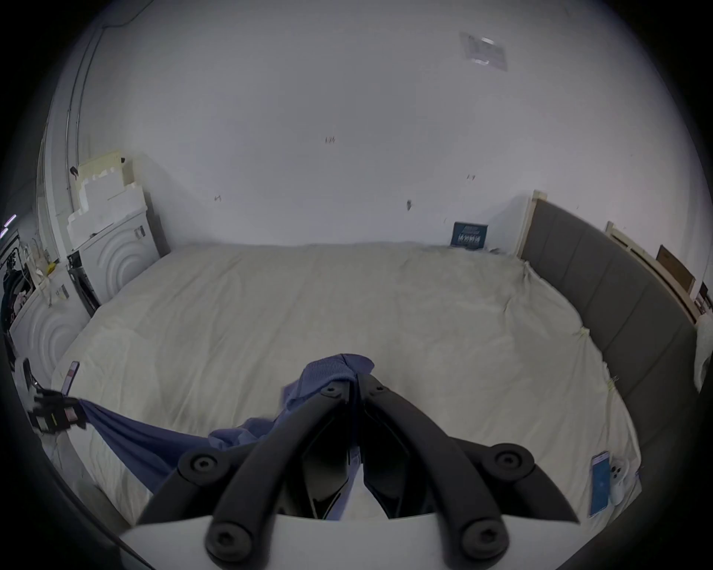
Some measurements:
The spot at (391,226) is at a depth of 93.7 centimetres.
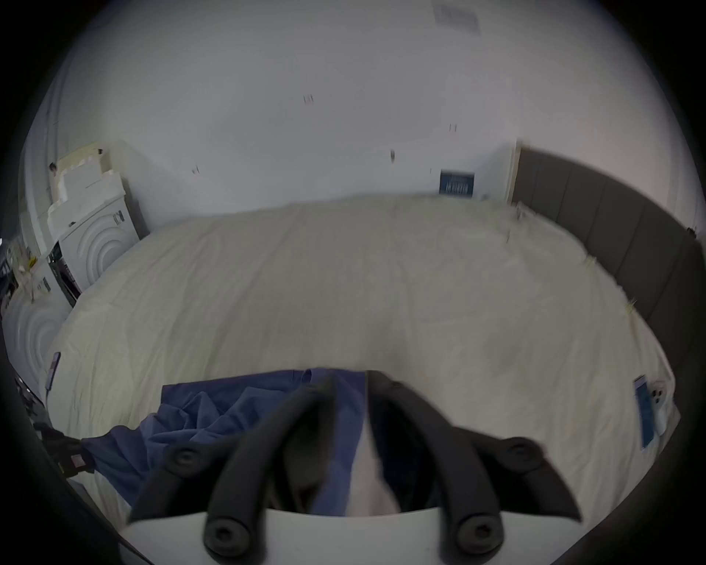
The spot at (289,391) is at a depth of 21.9 centimetres.
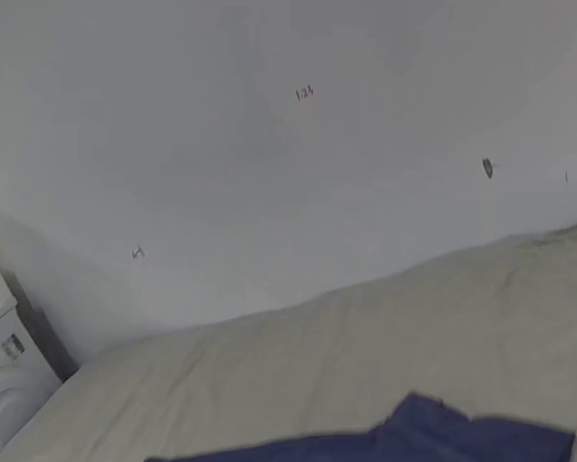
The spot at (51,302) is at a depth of 145.2 centimetres.
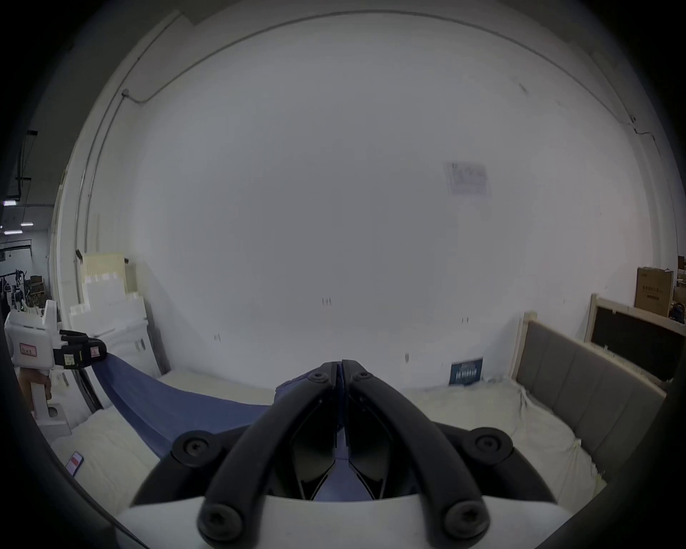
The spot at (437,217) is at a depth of 79.1 centimetres.
